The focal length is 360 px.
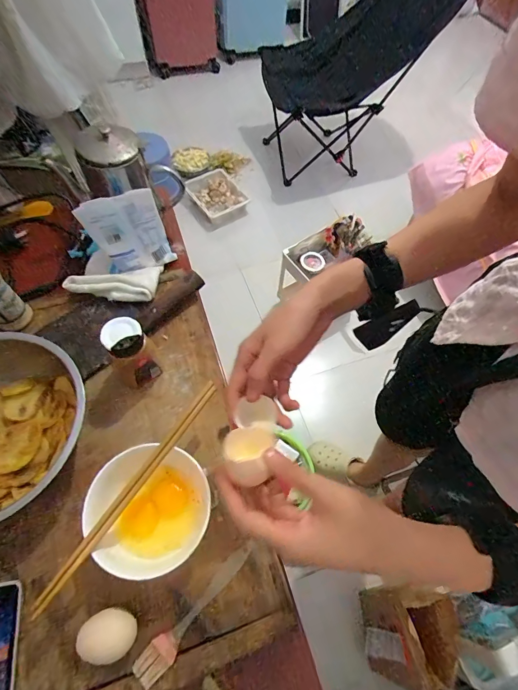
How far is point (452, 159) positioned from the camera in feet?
4.313

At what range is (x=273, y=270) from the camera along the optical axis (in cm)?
179.3

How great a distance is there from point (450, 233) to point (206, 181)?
1710 millimetres

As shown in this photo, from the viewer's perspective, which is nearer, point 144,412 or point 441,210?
point 441,210

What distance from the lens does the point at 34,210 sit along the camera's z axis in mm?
678

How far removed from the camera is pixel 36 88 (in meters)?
0.723

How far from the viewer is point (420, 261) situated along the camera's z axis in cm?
35.9

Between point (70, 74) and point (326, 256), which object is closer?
point (70, 74)

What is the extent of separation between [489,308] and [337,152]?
1745 millimetres

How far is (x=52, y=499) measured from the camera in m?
0.422

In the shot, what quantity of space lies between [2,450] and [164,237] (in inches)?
15.40

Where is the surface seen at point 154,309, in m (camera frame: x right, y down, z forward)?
(-0.159, -0.054, 0.541)

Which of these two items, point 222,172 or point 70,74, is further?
point 222,172

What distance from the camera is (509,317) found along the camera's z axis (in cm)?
39.8

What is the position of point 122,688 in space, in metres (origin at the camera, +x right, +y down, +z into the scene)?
(-0.133, 0.334, 0.346)

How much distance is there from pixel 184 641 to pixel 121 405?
27.6 cm

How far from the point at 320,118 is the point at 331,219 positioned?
1.742 feet

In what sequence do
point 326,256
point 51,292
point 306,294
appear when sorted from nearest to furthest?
1. point 306,294
2. point 51,292
3. point 326,256

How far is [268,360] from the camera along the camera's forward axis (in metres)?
0.322

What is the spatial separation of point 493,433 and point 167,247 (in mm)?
551

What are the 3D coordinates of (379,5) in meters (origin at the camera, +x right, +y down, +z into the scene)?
(0.561, -1.581, 1.656)

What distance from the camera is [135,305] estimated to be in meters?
0.545

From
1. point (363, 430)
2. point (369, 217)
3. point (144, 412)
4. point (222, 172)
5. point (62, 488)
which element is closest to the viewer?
point (62, 488)
